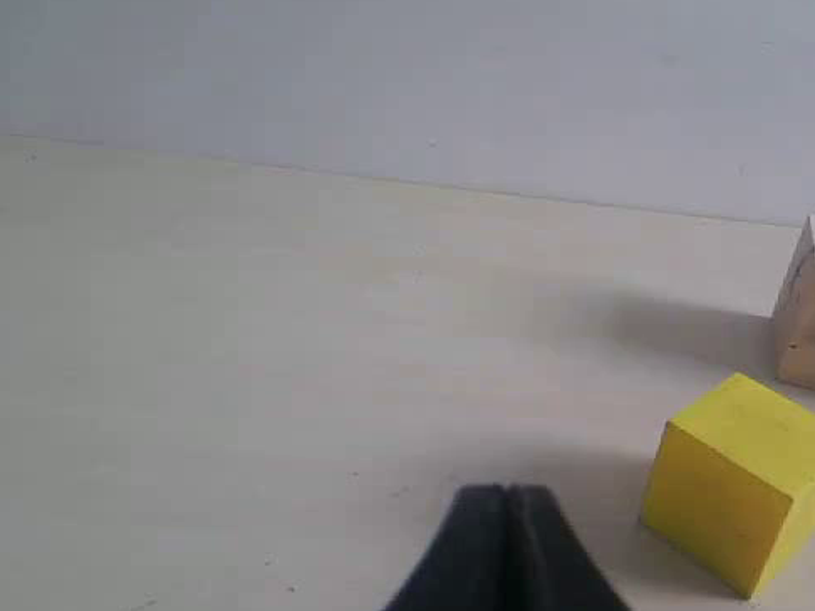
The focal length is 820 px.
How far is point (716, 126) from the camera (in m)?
0.65
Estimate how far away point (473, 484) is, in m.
0.40
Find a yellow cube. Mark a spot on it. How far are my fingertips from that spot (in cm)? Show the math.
Where the fingertips would meet: pixel (514, 547), depth ≈ 12.0 cm
Yellow cube: pixel (745, 482), depth ≈ 33.1 cm
Forward = object depth - fingertip depth = 33.1 - 12.0 = 21.1 cm
Right of the fingertips ≈ 9.5 cm
Down from the fingertips ≈ 3.0 cm
Total distance = sqrt(forward^2 + right^2 + down^2) = sqrt(21.1^2 + 9.5^2 + 3.0^2) = 23.3 cm
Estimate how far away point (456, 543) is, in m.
0.10
